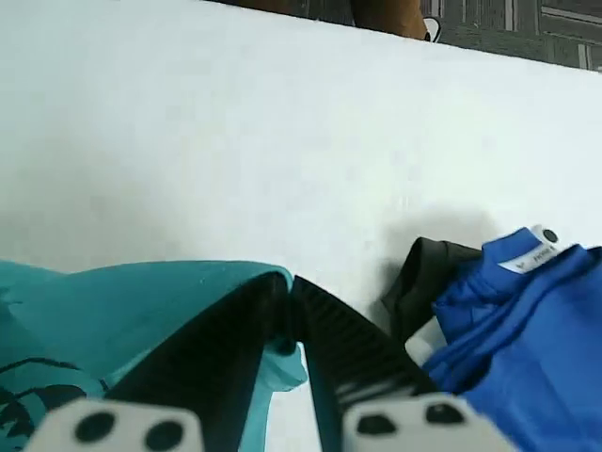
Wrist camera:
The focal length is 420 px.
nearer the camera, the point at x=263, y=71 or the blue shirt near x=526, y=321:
The blue shirt near x=526, y=321.
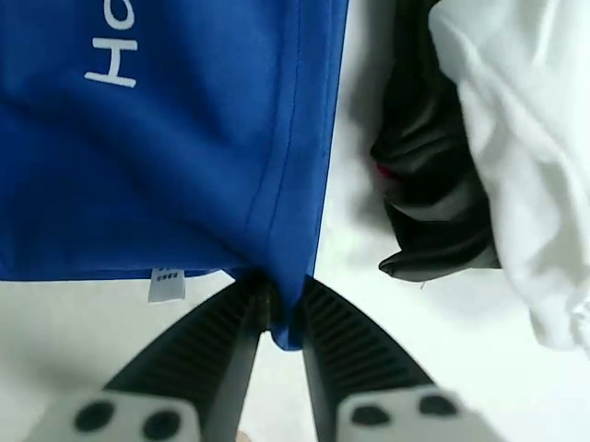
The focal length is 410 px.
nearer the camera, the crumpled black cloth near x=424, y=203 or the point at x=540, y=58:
The point at x=540, y=58.
